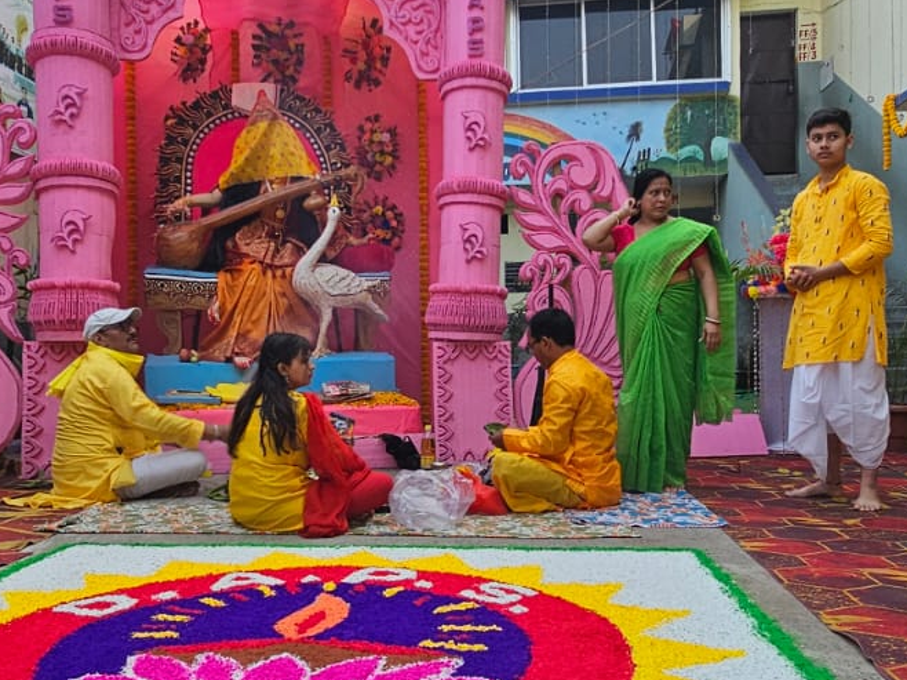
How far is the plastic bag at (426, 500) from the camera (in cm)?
416.0
